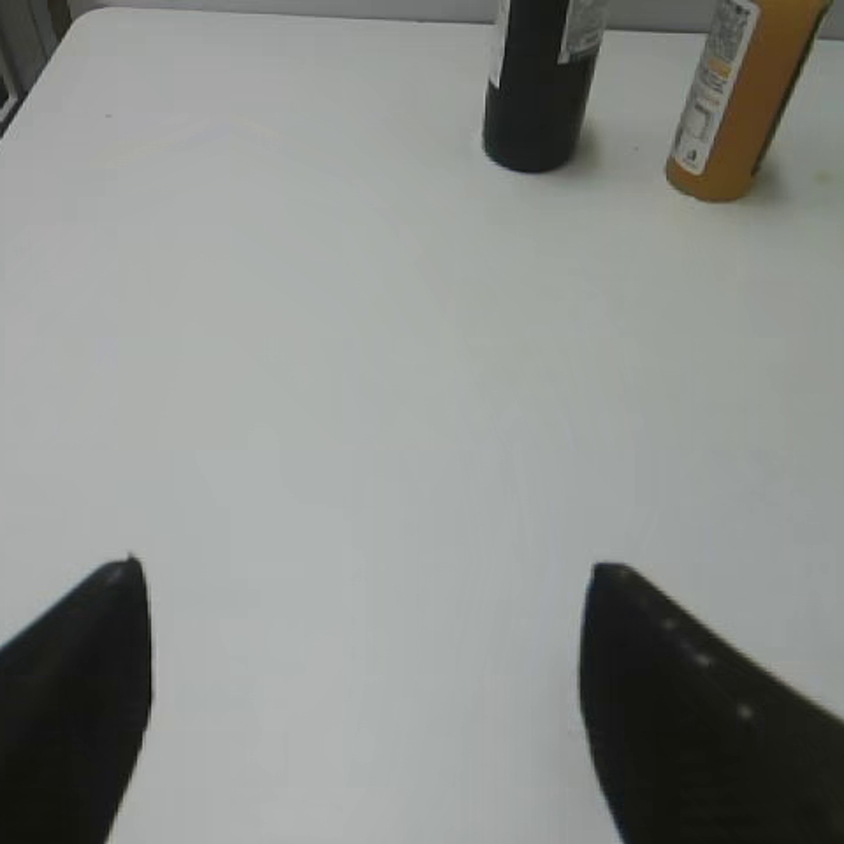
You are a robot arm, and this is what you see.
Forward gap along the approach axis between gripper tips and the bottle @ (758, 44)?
Approx. 377 mm.
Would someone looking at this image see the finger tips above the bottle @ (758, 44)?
No.
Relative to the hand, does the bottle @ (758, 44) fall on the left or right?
Right.
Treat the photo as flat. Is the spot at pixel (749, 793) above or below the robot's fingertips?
Below.
